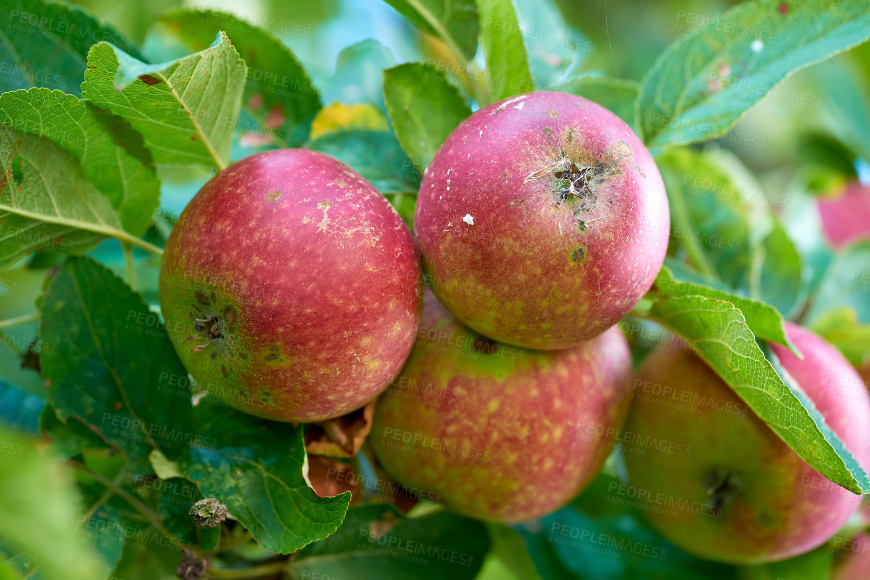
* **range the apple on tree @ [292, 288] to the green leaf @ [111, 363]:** 7.3 centimeters.
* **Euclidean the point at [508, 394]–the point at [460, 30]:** 11.4 centimeters.
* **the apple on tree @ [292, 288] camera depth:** 22.8 centimeters.
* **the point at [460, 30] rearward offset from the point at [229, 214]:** 6.1 centimeters.
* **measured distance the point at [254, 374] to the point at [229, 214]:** 4.0 centimeters.
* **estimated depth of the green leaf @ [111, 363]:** 26.8 centimeters.
